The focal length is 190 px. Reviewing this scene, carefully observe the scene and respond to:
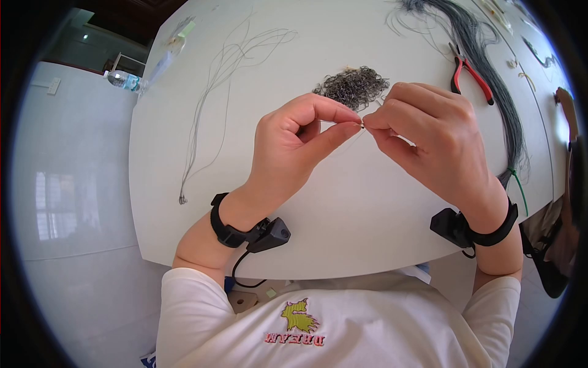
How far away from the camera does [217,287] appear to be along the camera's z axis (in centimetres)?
22.8

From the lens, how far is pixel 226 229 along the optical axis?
0.203 meters

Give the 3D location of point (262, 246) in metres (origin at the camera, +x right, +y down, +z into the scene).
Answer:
(-0.052, 0.090, 0.255)

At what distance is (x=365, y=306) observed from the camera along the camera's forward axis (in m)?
0.196

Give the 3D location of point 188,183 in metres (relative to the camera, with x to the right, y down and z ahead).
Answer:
(-0.228, -0.001, 0.343)

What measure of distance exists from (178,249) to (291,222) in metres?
0.198

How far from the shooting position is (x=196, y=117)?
0.335 m

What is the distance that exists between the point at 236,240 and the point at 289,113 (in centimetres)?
15.8

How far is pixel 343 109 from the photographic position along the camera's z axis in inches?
5.95

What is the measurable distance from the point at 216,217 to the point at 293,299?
147 millimetres

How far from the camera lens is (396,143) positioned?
0.429ft

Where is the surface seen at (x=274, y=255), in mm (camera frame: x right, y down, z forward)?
(-38, 113, 279)

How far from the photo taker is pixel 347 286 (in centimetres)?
27.7

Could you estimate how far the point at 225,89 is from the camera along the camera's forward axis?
309 millimetres

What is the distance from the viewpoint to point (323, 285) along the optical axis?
29.9 centimetres
